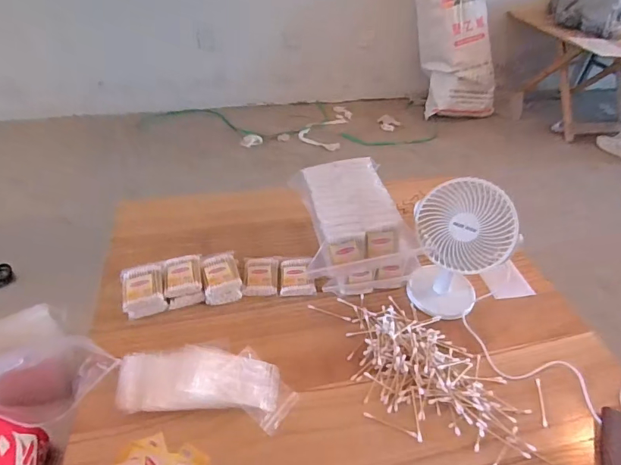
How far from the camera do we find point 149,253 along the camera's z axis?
75.9cm

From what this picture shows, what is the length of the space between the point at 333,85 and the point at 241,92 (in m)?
0.538

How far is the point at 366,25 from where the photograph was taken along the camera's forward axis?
7.729 ft

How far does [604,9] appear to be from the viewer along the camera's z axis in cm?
219.5

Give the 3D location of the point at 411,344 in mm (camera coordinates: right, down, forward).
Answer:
(148, 166, 616)

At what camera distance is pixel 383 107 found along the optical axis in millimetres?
2474

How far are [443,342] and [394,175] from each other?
1.430m

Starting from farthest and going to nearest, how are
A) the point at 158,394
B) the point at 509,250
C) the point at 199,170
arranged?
the point at 199,170, the point at 509,250, the point at 158,394

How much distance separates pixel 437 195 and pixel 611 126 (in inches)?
92.40

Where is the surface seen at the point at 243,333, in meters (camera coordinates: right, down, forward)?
(-0.103, 0.156, 0.654)

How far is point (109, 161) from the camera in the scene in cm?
188.8

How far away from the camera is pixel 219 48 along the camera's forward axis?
2.224 m

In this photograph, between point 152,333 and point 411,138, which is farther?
point 411,138

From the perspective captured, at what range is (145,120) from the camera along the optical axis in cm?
225.0

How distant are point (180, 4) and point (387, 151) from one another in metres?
1.277

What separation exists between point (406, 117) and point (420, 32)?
1.485 ft

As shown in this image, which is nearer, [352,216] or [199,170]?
[352,216]

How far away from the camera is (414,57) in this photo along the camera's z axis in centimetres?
243.3

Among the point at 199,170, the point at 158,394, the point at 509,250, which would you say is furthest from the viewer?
the point at 199,170

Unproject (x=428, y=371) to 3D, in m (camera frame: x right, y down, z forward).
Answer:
(0.167, 0.196, 0.588)

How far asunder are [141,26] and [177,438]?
7.173 ft

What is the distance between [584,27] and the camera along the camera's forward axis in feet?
7.534

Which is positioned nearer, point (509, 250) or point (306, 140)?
point (509, 250)
